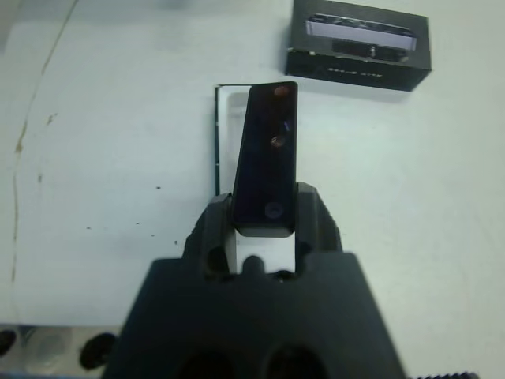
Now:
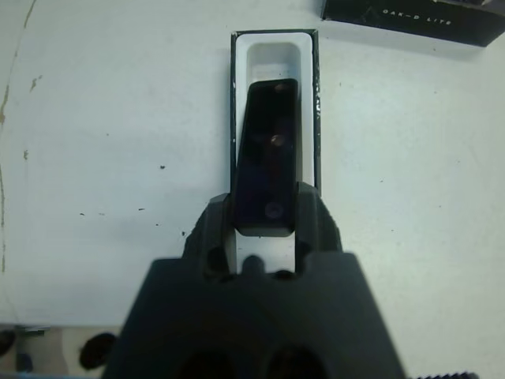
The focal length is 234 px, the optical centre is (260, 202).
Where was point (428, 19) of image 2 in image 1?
[363, 73]
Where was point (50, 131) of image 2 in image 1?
[63, 159]
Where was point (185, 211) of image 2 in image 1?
[177, 223]
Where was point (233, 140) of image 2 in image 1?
[217, 164]
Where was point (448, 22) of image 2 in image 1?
[379, 75]
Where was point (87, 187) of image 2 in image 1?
[93, 205]
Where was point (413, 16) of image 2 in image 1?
[352, 72]
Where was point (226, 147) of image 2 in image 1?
[211, 170]
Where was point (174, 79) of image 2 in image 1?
[169, 119]
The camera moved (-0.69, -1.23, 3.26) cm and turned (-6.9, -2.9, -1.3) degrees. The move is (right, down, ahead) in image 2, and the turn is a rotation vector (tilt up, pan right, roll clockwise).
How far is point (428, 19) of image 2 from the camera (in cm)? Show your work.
Same point in image 1: (363, 73)
Lens distortion: too large to triangulate
Depth by eye: about 13.7 cm
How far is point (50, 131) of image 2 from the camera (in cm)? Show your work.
Same point in image 1: (63, 159)
Lens distortion: small
Without the rotation = (63, 159) rotated by (6.9, 2.9, 1.3) degrees = (78, 127)
Parallax in x = 78 - 50 = 28 px
Pixels from centre = 78 - 260 = -182 px
Depth = (focal length * move right - pixels from centre * move ahead) / parallax = (234 * (-0.69) - (-182) * 3.26) / 28 = (-161.46 - (-593.32)) / 28 = 431.86 / 28 = 15.4 cm
